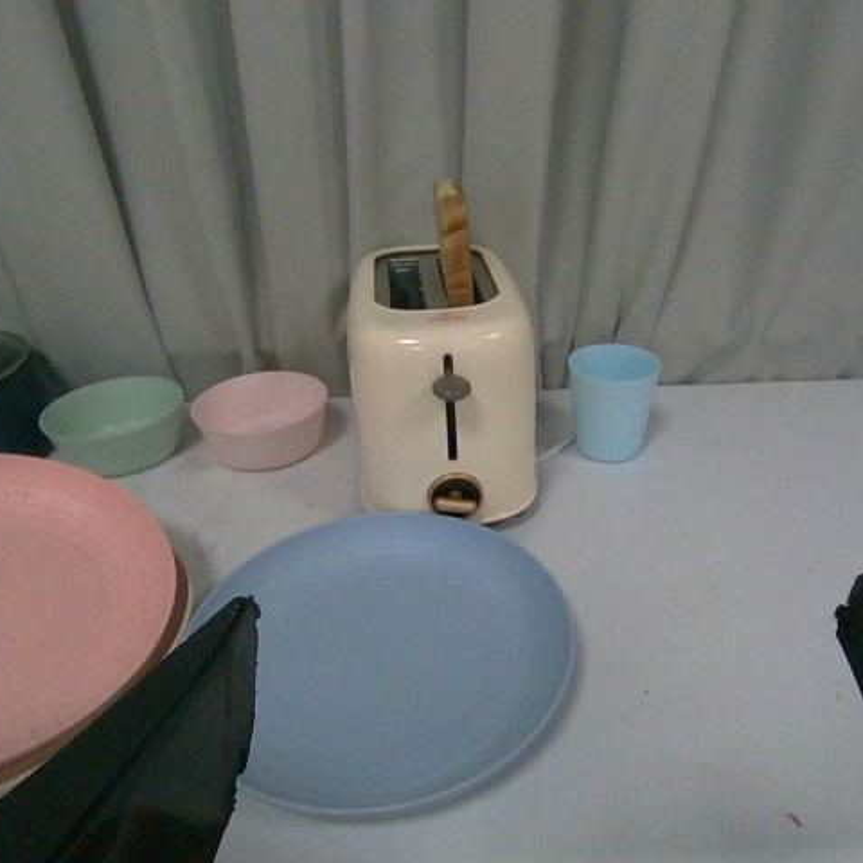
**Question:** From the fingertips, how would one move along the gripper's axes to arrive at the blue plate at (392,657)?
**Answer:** Left 5.1 cm; down 26.0 cm; forward 23.2 cm.

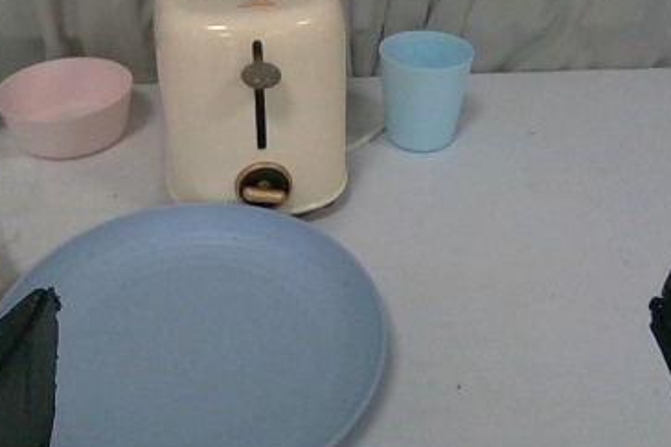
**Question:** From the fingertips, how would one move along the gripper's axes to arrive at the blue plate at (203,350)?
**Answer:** Left 4.7 cm; down 26.0 cm; forward 23.3 cm.

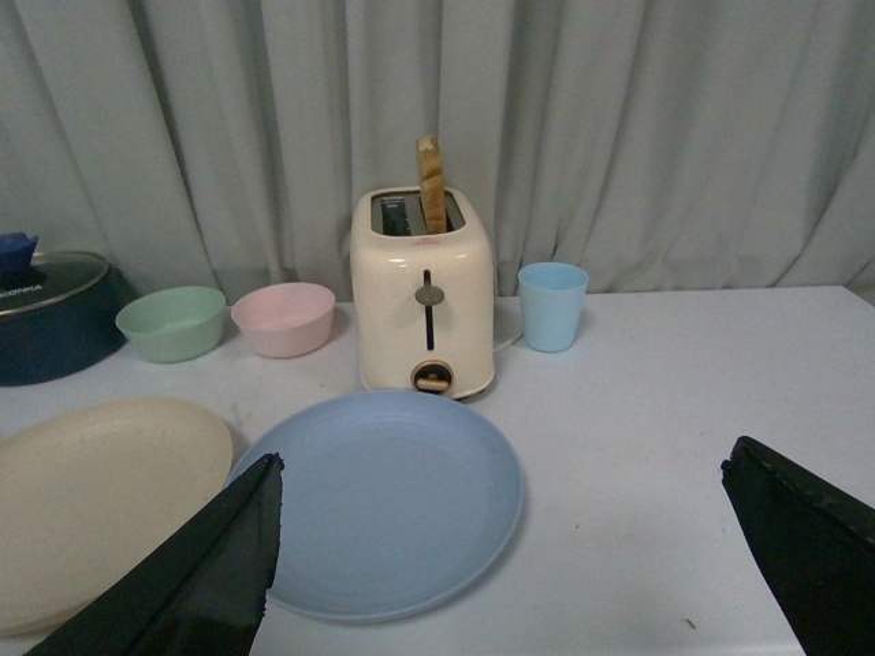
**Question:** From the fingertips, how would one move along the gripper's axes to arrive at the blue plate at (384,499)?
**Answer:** Left 5.1 cm; down 26.0 cm; forward 23.3 cm.

